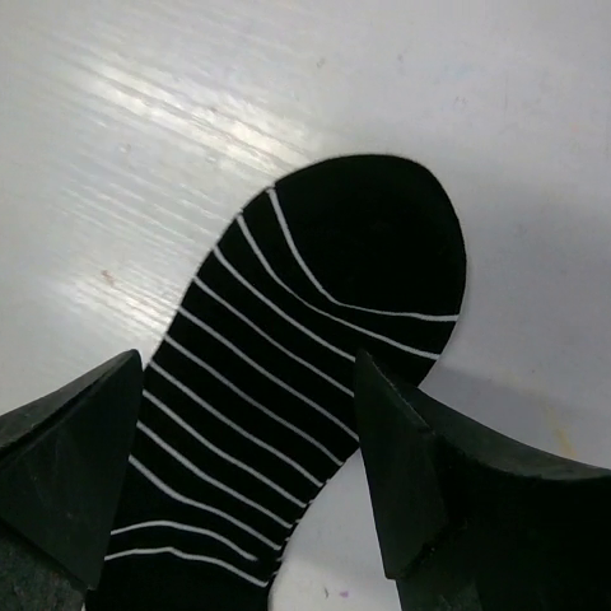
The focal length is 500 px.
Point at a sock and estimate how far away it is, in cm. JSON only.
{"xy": [343, 260], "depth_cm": 15.9}
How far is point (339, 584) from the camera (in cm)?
18.6
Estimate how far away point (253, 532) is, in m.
0.187
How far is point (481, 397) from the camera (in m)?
0.163
